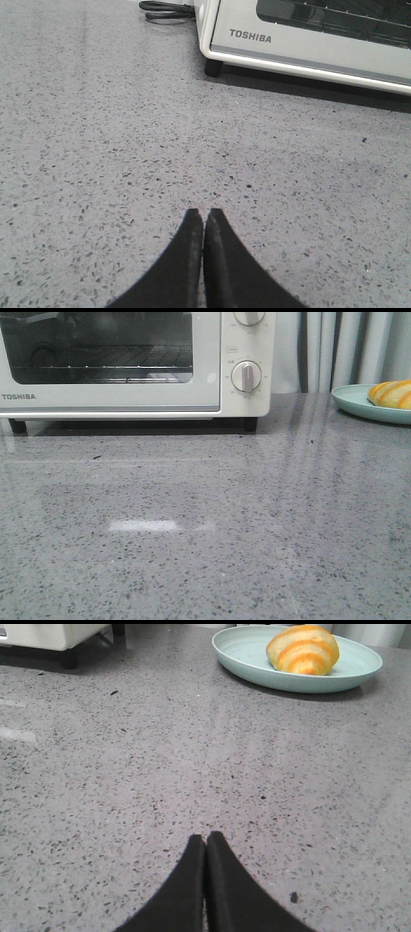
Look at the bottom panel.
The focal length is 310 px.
Input: how far past the point at [223, 795] is the point at [399, 725], depth-wise
I need it in mm.
Output: 94
Input: What is the depth value of the bread near [303, 649] in mm?
Output: 346
Input: For my depth test, please say which of the point at [213, 703] and the point at [70, 762] is the farther object.
Output: point at [213, 703]
Input: Which object has the greater depth, the point at [226, 657] or the point at [258, 905]?
Output: point at [226, 657]
Input: What is the direct line distance between the bread near [303, 649] and the point at [223, 795] in mm?
Output: 226
Input: What's the range from the camera to the point at [316, 741] in mm?
Output: 265
Input: what is distance between the point at [316, 741] and the point at [258, 905]
I need it in mm.
Output: 218
